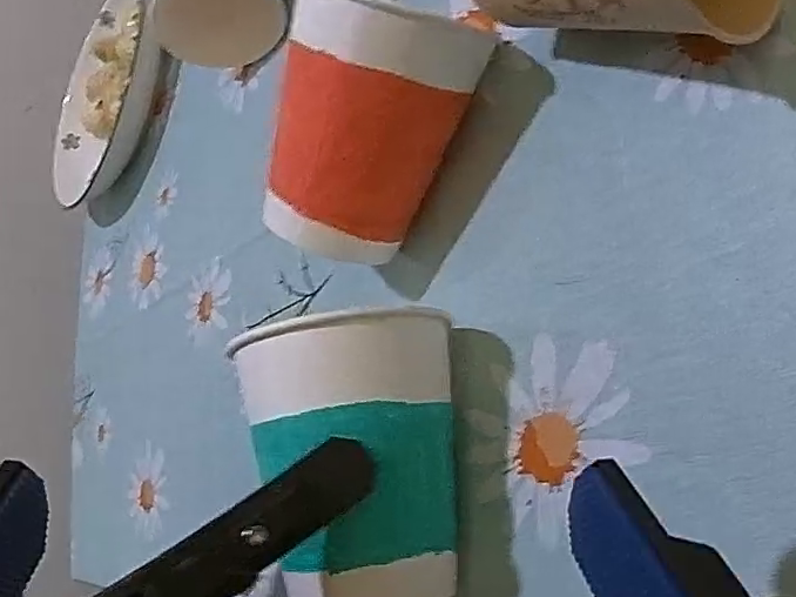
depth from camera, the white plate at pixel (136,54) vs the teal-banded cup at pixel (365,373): farther
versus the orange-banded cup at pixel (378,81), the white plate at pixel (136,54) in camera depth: farther
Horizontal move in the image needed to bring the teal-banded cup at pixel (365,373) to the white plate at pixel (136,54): left.
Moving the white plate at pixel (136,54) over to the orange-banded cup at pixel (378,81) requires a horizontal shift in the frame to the right.
